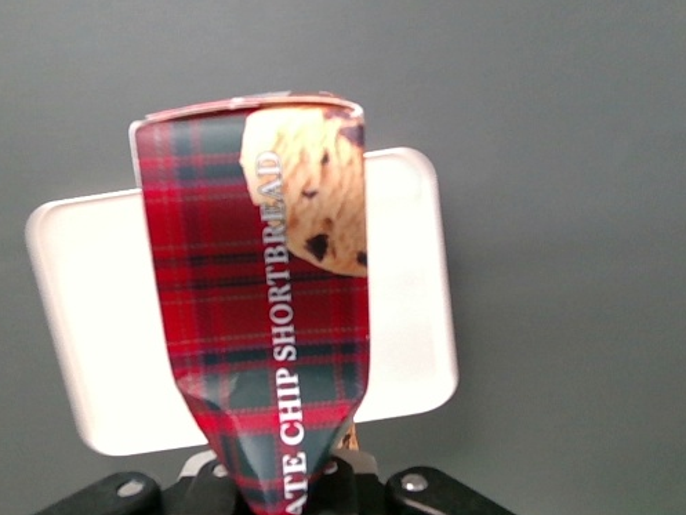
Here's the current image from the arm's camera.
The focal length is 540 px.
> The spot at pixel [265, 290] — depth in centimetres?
10.3
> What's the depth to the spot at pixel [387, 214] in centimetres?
49.8
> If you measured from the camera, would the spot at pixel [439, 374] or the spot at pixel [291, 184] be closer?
spot at pixel [291, 184]
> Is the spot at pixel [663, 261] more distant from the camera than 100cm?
No
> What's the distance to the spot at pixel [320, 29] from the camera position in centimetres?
47.2
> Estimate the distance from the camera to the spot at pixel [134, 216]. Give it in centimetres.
49.4
